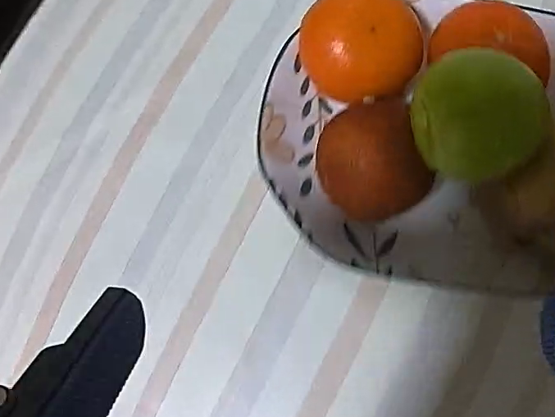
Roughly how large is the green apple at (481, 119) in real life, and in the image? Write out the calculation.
Actual span ≈ 5.2 cm
Edge pixels: (458, 49), (500, 175)
Span in pixels = √((500 - 458)² + (175 - 49)²) = 133 px
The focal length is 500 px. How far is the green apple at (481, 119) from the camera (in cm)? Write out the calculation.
Depth = focal length · actual span / span in pixels = 500 · 5.2 / 133 = 19.5 cm
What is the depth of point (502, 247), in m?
0.24
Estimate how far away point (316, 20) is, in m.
0.24
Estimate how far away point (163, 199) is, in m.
0.27
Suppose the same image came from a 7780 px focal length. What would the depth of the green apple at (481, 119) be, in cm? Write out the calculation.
Depth = focal length · actual span / span in pixels = 7780 · 5.2 / 133 = 304.2 cm
